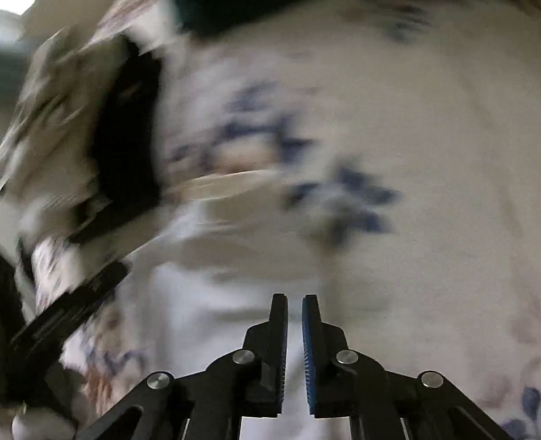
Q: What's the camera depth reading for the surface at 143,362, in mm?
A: 292 mm
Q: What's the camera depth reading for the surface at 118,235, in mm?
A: 367 mm
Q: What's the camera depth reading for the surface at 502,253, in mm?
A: 121 mm
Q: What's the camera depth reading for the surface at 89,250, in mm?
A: 430 mm
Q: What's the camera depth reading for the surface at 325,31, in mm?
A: 207 mm
